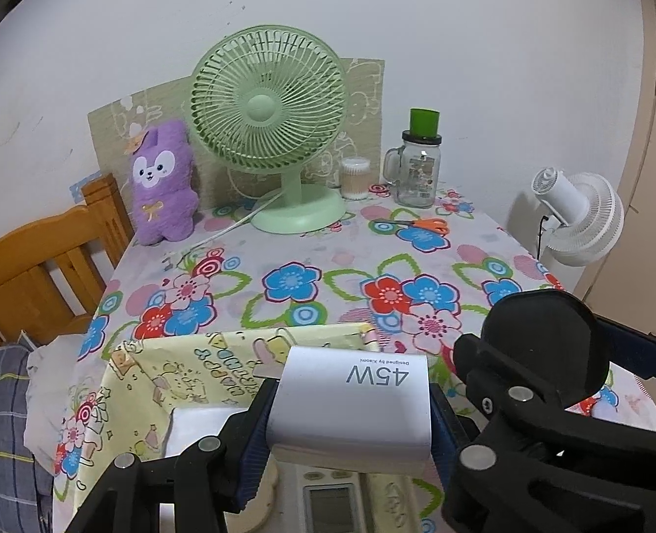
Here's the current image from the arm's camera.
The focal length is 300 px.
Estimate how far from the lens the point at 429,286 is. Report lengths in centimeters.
About 36.9 cm.

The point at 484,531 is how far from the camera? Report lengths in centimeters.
About 3.8 cm.

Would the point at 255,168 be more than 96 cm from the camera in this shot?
No.

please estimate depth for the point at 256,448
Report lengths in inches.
About 3.0 in.

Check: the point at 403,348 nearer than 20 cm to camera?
No.

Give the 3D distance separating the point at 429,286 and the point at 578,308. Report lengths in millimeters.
About 264 mm.

